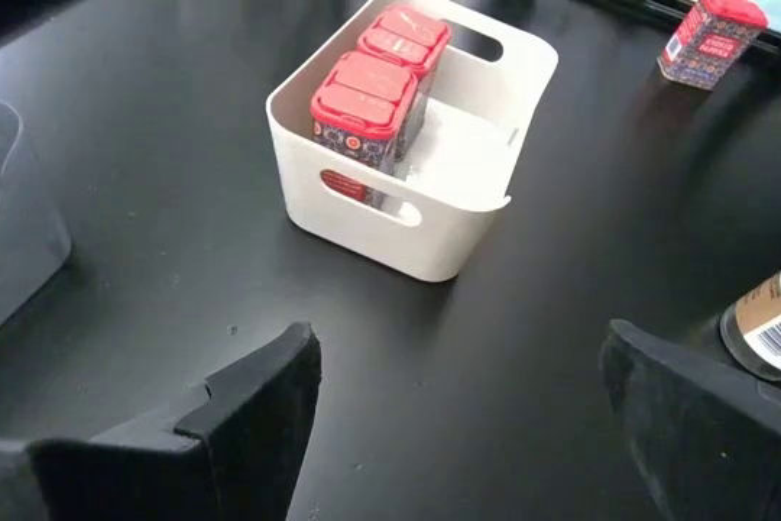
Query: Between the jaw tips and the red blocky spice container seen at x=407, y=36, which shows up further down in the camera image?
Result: The jaw tips
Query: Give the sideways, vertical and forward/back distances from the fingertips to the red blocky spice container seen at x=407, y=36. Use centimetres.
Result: Left by 2 centimeters; up by 9 centimeters; forward by 23 centimeters
